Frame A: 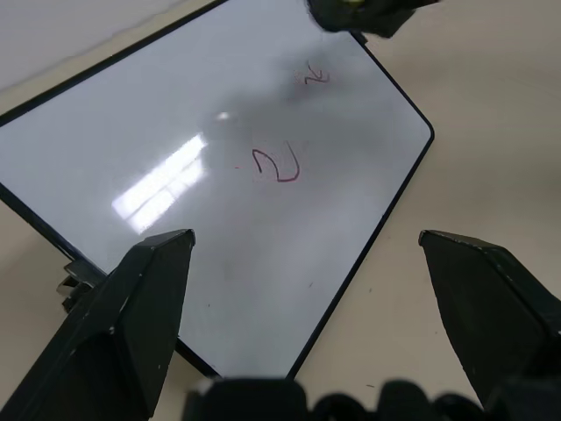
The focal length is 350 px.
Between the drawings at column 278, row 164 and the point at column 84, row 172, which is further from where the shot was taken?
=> The drawings at column 278, row 164
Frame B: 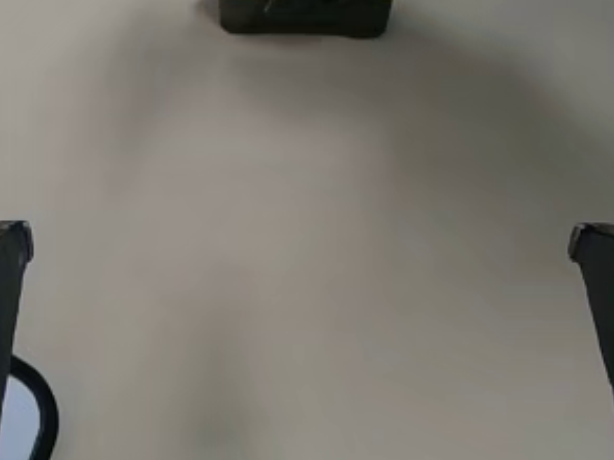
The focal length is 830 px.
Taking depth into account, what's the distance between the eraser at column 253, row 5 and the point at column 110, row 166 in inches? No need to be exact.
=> 4 in
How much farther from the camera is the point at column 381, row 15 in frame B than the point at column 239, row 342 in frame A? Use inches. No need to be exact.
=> 5 in
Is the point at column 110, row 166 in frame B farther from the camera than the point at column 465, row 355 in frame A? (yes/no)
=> Yes
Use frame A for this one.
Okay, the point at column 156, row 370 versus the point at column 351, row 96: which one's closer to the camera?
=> The point at column 156, row 370
